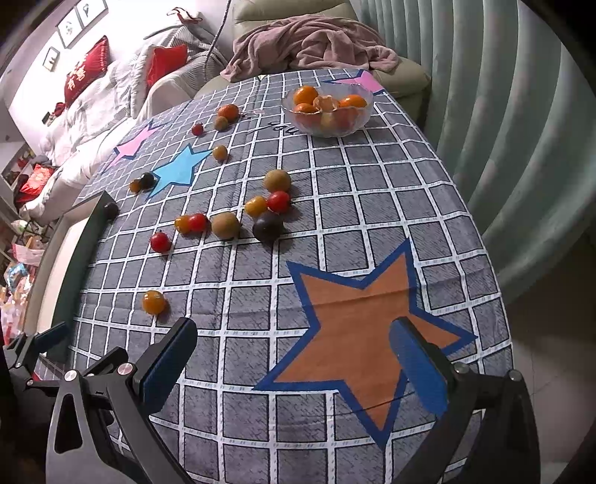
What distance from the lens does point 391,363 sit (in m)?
0.134

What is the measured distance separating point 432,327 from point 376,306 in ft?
0.154

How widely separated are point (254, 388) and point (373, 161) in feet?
0.825

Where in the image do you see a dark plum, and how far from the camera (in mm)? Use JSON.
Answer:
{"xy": [267, 227], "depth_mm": 191}

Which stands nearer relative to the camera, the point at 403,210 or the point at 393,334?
the point at 393,334

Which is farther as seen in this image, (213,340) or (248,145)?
(248,145)

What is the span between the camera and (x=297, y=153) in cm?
26.4

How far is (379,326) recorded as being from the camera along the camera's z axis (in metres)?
0.149

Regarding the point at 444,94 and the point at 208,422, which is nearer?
the point at 208,422

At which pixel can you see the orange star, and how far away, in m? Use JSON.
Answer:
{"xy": [357, 319], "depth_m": 0.155}

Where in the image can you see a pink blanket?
[313,48]

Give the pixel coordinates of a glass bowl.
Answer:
[328, 128]

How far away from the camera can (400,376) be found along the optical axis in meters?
0.127

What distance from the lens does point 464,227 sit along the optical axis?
168 millimetres

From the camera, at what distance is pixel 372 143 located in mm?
254

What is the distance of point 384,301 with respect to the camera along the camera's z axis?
15.7 centimetres

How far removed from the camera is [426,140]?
24.4 centimetres

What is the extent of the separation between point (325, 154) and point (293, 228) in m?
0.114

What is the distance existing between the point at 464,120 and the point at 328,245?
737 mm

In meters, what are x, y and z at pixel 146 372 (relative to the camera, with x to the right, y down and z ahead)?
(-0.053, 0.043, 0.063)

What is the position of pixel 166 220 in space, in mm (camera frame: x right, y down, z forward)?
(-154, -41, 248)
